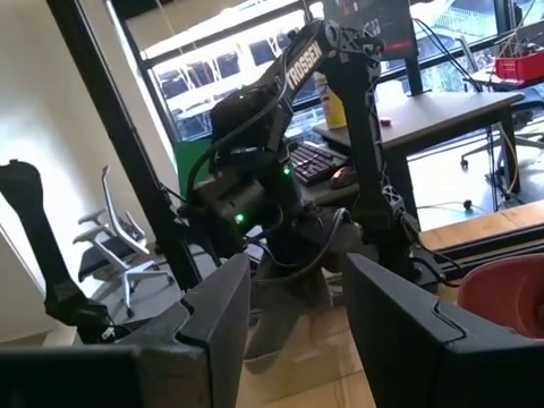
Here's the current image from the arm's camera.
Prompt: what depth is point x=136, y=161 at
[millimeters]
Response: About 590 mm.

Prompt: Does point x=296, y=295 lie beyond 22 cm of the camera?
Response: Yep.

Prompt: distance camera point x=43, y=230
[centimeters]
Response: About 67.0 cm.

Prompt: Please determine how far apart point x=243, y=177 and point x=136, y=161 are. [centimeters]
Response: About 29.6 cm.

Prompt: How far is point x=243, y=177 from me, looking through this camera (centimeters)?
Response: About 36.6 cm.

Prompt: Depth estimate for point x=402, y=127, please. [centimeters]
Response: About 107.5 cm.

